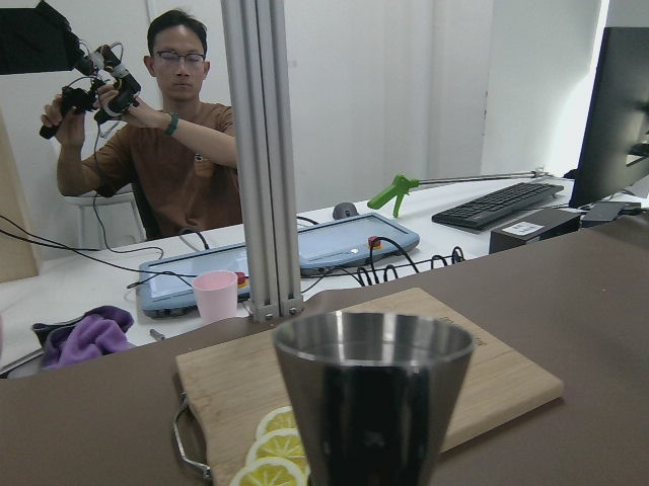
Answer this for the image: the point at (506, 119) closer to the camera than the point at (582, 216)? no
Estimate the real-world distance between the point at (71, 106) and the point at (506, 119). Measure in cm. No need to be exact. 198
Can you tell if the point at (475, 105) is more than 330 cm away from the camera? no
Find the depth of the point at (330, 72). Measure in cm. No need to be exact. 259
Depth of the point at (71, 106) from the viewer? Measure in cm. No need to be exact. 111
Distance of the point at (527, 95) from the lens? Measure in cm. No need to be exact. 236
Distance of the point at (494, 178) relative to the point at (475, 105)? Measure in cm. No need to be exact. 98
